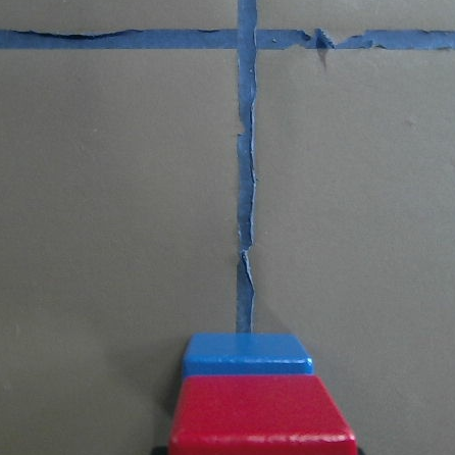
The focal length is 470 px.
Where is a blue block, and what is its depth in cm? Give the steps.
Pixel: (246, 353)
Edges: (184, 357), (306, 351)
Apparent size = √((306 - 184)² + (357 - 351)²) = 122 px
Physical size ≈ 5.0 cm
Distance from the camera = focal length · physical size / apparent size = 470 · 5.0 / 122 = 19.3 cm
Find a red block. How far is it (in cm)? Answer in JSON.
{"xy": [263, 418], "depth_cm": 14.2}
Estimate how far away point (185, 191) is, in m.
0.231
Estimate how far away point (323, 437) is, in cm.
13.3
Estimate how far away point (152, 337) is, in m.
0.228
